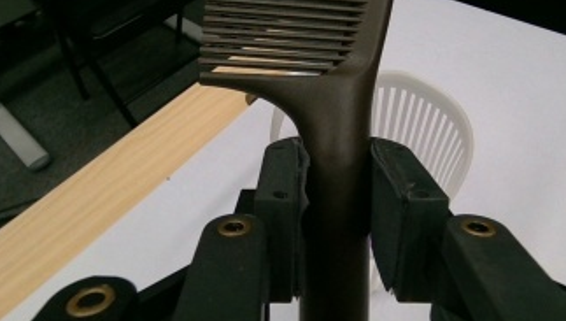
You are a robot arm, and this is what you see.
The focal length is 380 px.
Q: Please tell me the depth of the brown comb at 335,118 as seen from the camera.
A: Its depth is about 99mm.
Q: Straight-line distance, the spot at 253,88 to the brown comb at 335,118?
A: Roughly 23mm in a straight line.
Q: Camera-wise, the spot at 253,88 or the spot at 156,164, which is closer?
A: The spot at 253,88 is closest.
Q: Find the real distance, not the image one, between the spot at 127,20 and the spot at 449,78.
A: I'd say 851mm.
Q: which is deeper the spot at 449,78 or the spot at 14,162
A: The spot at 14,162.
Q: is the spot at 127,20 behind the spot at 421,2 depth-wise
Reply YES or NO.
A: YES.
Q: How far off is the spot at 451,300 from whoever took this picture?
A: Looks like 71mm.
